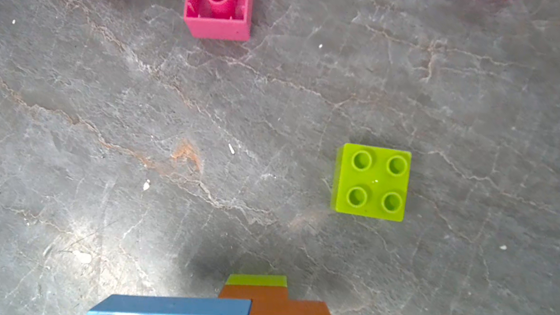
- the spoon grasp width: not in frame
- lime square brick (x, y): 370,181
